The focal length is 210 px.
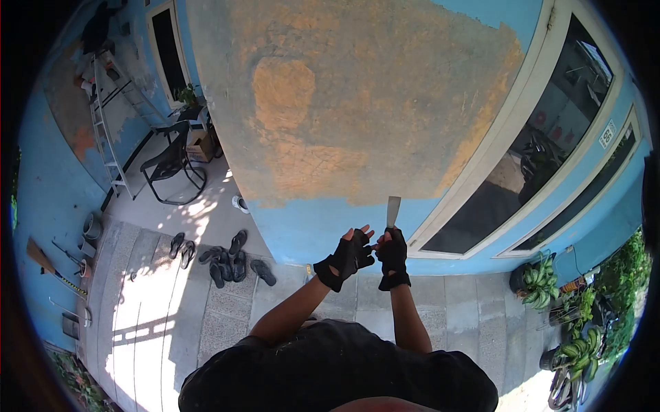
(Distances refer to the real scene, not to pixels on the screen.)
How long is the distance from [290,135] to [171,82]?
2.712 m

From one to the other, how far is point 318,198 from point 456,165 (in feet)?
1.756

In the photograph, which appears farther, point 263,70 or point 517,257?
point 517,257

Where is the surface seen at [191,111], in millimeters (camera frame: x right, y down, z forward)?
(-1643, -1059, 1823)

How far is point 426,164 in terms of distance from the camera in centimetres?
63.7

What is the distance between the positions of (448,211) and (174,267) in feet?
6.908

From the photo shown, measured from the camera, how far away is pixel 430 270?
152.9 centimetres

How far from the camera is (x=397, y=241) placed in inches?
21.69

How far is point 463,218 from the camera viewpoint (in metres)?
1.924

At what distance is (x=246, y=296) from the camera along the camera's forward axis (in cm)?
144.2

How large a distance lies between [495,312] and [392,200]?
1.974 metres

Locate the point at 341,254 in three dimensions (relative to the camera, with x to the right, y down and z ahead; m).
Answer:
(0.014, 0.123, 0.510)

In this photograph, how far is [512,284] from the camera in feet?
5.163

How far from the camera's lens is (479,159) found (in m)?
0.575

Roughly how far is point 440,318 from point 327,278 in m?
1.518

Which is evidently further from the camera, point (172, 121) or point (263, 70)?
point (172, 121)

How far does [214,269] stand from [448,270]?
196.1 cm

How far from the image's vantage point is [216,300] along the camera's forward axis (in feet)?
4.543

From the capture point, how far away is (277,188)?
802 millimetres

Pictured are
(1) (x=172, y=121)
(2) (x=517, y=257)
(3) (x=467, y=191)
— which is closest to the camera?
(3) (x=467, y=191)

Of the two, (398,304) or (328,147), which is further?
(328,147)

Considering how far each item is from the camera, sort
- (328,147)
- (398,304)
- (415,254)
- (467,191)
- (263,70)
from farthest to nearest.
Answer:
(415,254), (467,191), (328,147), (398,304), (263,70)

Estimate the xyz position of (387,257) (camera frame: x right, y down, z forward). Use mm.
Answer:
(138, 141, 542)
